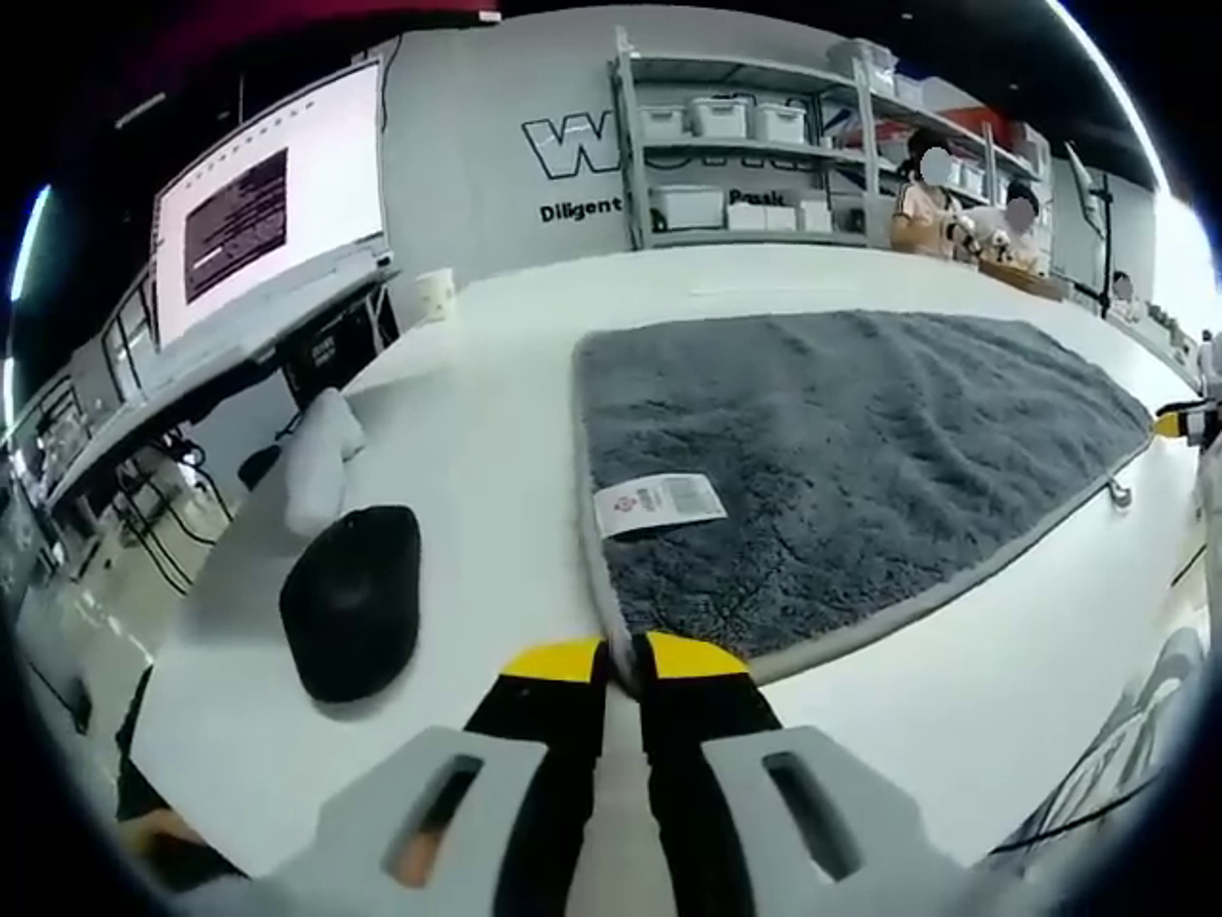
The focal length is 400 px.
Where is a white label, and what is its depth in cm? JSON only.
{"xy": [652, 501], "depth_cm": 17.3}
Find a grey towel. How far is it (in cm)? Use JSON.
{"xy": [884, 453], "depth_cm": 17.8}
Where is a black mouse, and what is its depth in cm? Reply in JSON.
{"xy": [350, 593], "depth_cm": 11.5}
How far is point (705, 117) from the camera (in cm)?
154.2
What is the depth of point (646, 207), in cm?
182.2
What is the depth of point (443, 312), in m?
0.602
